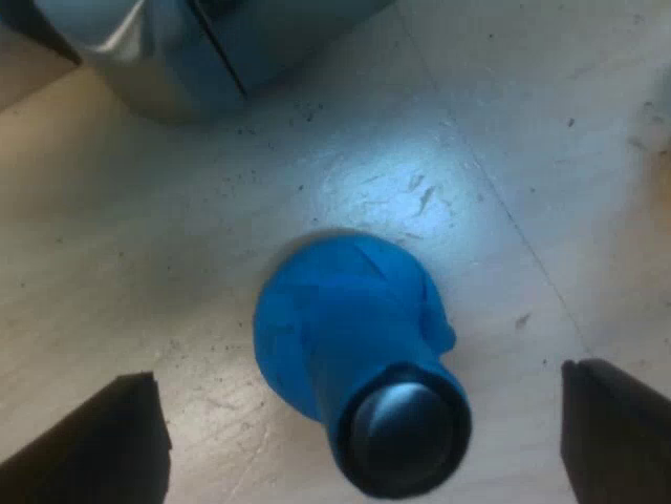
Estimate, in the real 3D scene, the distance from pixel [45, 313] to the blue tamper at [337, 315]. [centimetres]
7.9 centimetres
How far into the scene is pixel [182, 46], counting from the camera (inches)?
4.5 inches
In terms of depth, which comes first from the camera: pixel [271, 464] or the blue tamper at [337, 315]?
the blue tamper at [337, 315]
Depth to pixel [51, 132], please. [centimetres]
15.6 centimetres
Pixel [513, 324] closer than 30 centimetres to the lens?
yes
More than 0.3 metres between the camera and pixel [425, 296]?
no
